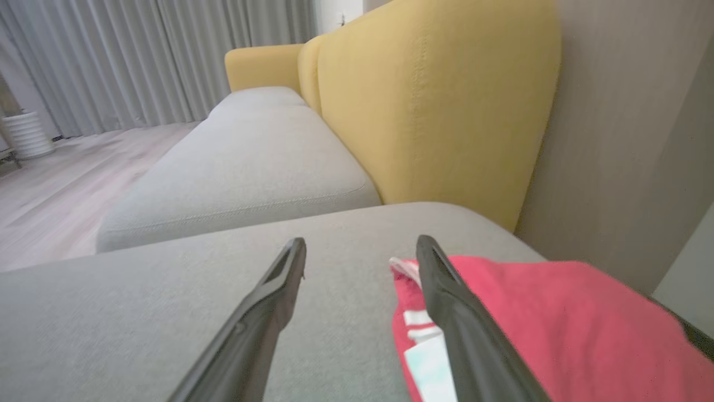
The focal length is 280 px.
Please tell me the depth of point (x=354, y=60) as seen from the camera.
roughly 69.5 cm
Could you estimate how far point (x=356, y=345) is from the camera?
roughly 21.0 cm
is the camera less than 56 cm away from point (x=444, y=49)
yep
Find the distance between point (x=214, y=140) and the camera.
roughly 83.7 cm
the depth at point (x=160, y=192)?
roughly 54.1 cm
